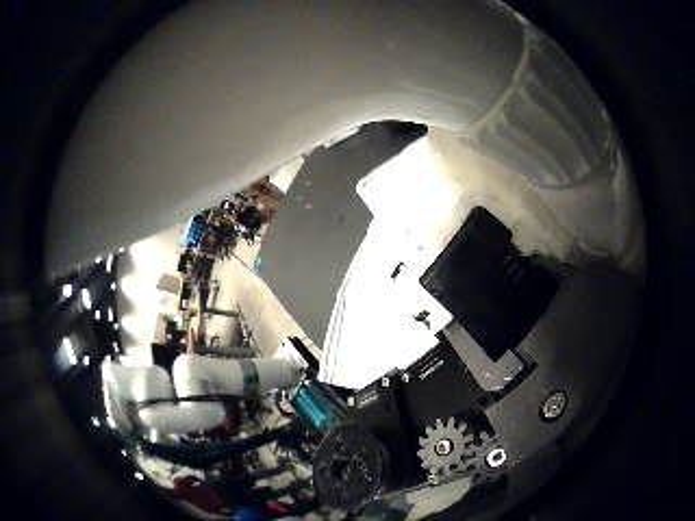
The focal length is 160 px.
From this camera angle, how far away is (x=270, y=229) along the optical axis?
25.04 inches

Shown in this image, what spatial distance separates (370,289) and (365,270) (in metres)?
0.040

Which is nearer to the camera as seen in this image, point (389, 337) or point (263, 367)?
point (389, 337)

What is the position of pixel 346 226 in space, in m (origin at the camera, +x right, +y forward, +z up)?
(-0.001, 0.382, 0.070)

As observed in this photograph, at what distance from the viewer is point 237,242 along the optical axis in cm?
331.5

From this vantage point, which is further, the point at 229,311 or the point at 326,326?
the point at 229,311

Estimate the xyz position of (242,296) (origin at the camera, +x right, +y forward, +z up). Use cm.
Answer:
(-168.4, 235.7, -63.4)

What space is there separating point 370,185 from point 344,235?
0.418ft

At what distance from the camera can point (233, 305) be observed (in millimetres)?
2511

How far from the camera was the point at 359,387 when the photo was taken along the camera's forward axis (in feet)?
0.704

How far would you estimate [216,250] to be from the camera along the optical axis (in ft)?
12.057

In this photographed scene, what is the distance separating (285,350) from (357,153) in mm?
655

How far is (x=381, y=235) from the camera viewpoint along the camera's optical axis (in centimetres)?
30.3

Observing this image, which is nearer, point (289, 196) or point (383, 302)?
point (383, 302)

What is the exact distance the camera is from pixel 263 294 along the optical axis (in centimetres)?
196.8

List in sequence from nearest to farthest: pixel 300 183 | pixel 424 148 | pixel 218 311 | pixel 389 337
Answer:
1. pixel 389 337
2. pixel 424 148
3. pixel 300 183
4. pixel 218 311

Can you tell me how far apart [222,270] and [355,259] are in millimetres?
4443

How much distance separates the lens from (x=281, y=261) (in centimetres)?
50.6

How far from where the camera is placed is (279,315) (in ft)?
5.431

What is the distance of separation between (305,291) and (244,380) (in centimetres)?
27.6

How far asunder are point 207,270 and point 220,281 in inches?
44.03

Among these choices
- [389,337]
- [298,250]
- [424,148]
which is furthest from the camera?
[298,250]

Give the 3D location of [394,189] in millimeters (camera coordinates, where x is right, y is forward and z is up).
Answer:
(98, 320, 139)
